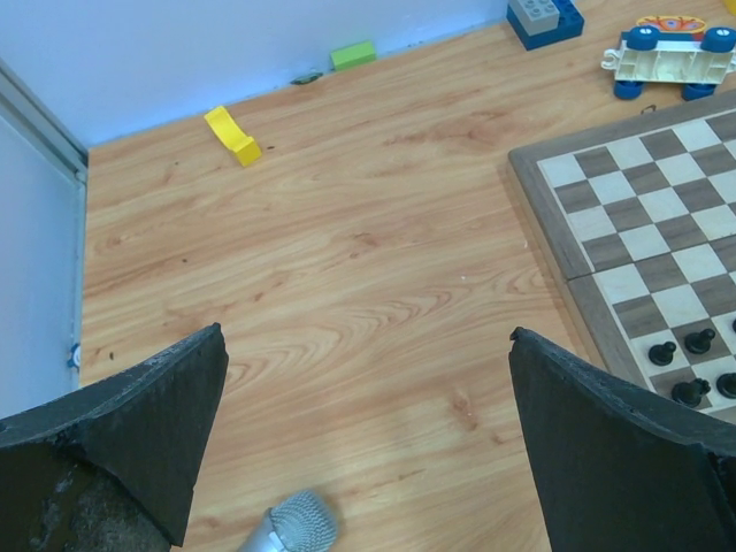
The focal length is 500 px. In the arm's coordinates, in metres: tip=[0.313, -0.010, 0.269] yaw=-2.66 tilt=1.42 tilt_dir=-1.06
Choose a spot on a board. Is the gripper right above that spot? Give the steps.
Board: pixel (687, 198)
Going straight down, the gripper lands at: (432, 477)
Offset right in the image ≈ 0.226 m
Offset up in the image ≈ 0.209 m
Image right, in the arm's axes = (cos(yaw), sin(yaw)) = (cos(-2.66), sin(-2.66)) = (-0.886, -0.463)
Image up, in the arm's axes = (-sin(yaw), cos(yaw)) = (0.463, -0.886)
Move = offset right × image right + offset up × image up = 0.226 × (-0.886, -0.463) + 0.209 × (0.463, -0.886) = (-0.103, -0.290) m
Goal = tip + move = (0.313, -0.010) + (-0.103, -0.290) = (0.210, -0.300) m
Distance to move = √((-0.103)² + (-0.290)²) = 0.308 m
Lined up (within 0.02 m)? 0.308 ≥ 0.02, so no
